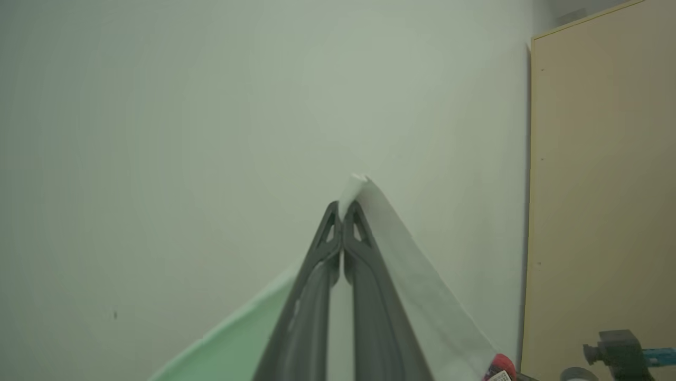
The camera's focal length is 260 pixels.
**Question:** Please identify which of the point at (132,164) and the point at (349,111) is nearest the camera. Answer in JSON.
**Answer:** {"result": "point at (132,164)"}

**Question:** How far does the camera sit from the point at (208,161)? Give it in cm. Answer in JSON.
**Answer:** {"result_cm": 39.1}

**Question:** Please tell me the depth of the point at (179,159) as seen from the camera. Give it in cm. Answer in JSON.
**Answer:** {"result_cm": 36.8}

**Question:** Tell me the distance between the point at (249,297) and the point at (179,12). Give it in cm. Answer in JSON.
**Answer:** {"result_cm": 45.2}

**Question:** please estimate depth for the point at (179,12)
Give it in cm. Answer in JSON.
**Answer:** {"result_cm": 35.4}

